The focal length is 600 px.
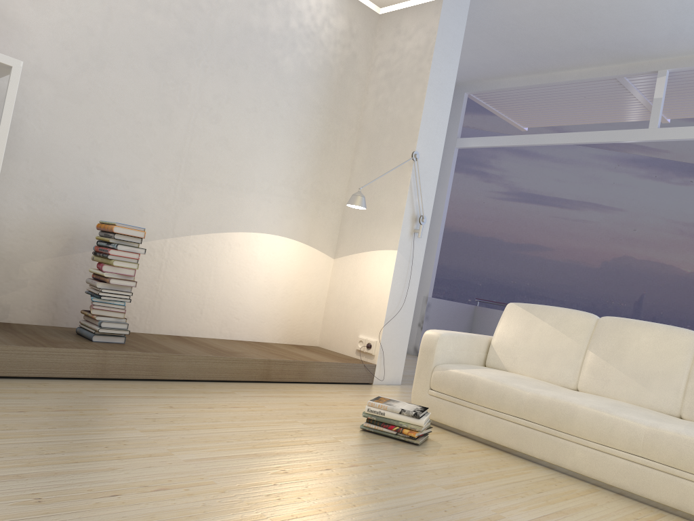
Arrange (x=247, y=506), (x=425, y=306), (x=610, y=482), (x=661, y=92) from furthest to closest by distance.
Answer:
(x=425, y=306), (x=661, y=92), (x=610, y=482), (x=247, y=506)

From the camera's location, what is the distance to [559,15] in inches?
222

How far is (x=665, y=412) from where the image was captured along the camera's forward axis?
3.28m

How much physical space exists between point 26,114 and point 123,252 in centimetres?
97

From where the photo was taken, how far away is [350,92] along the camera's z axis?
5.25 metres

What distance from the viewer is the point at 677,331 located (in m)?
3.42

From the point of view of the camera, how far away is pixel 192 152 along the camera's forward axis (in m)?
4.25

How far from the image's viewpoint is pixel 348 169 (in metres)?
5.33

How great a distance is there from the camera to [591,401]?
10.2ft

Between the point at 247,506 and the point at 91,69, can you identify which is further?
the point at 91,69

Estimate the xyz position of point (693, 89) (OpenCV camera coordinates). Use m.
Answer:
(3.75, -1.85, 6.51)

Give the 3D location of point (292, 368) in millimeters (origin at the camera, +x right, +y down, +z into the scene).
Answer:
(-379, 745, 4171)

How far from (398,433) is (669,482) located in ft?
4.15

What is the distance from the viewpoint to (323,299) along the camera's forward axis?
528 cm

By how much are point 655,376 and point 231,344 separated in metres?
2.75

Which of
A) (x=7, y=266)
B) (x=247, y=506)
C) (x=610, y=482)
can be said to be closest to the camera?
(x=247, y=506)

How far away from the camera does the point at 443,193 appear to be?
7.81 meters

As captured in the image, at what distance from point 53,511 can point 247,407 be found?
5.35ft

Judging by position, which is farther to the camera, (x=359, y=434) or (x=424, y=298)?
(x=424, y=298)

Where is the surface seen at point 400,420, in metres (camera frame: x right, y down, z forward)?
(0.28, 0.84, 3.14)

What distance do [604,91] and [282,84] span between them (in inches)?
167

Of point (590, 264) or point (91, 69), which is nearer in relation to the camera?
point (91, 69)

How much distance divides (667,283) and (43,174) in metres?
10.4
